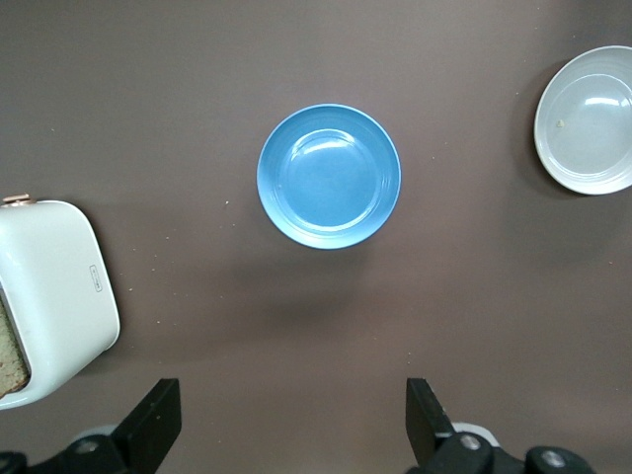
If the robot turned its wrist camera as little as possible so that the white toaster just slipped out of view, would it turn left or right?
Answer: right
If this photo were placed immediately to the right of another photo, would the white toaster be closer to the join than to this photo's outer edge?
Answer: yes
